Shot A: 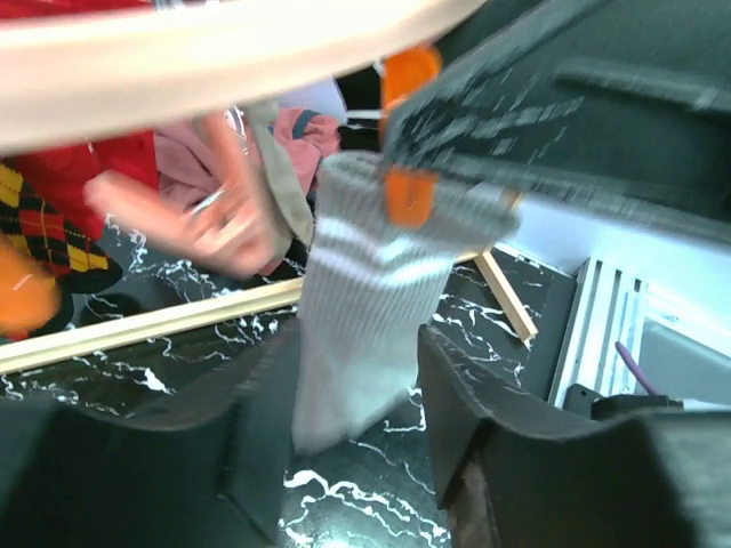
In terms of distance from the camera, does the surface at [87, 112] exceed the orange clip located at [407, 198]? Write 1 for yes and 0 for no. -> 0
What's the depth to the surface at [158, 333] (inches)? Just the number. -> 18.8
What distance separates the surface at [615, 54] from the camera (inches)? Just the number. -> 3.2
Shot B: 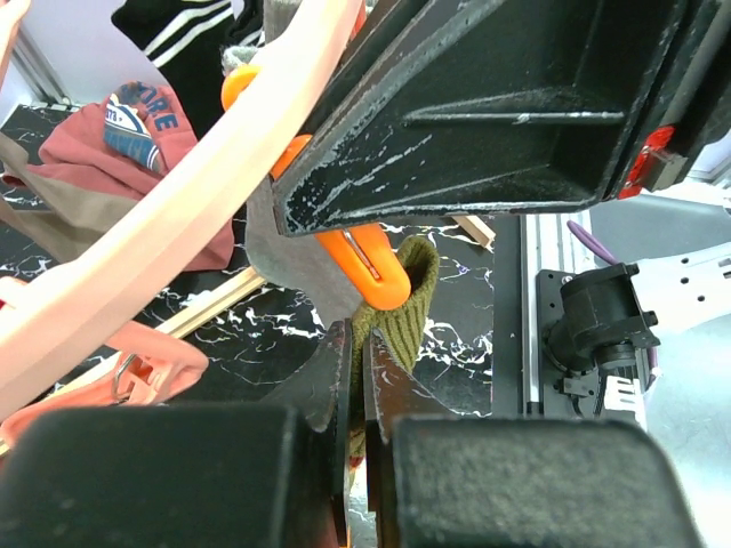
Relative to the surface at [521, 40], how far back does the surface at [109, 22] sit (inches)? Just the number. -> 19.0
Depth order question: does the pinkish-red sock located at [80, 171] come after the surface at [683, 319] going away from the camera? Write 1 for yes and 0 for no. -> 1
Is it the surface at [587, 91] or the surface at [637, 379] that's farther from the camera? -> surface at [637, 379]
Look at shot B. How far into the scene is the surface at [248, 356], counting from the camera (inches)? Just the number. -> 19.6
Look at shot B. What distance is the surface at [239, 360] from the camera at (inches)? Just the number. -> 19.5
